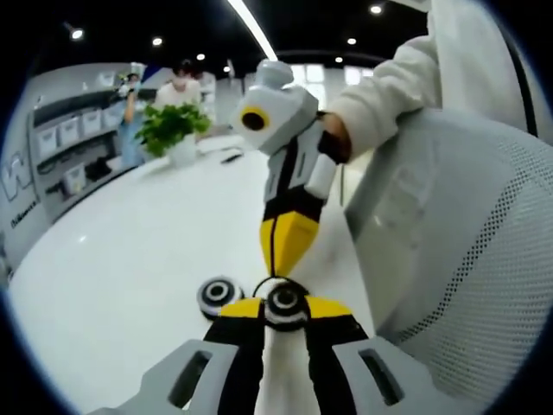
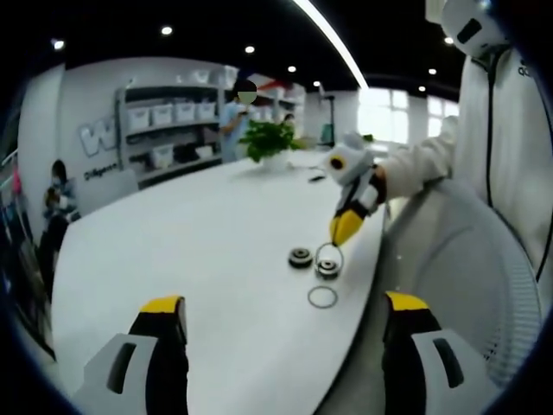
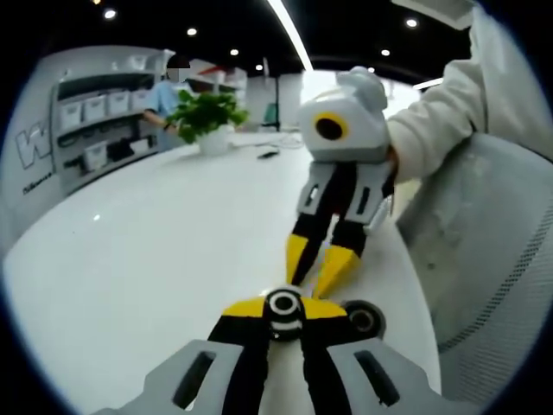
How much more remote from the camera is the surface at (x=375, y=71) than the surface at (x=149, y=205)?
About 299.9 cm.
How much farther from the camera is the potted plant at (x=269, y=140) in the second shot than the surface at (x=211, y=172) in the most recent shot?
40.9 cm.
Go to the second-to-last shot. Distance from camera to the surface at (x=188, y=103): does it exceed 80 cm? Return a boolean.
True
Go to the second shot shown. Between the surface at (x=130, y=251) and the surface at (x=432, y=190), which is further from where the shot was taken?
The surface at (x=130, y=251).
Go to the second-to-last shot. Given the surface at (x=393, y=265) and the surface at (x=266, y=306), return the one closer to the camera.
The surface at (x=266, y=306).
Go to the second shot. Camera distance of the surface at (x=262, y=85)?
About 338.9 cm.
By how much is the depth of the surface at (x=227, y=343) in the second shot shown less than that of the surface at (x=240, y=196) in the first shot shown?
17.8 cm.
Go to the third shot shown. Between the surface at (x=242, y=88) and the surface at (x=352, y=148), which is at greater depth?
The surface at (x=242, y=88).
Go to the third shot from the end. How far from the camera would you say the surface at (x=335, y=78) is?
About 378.1 cm.
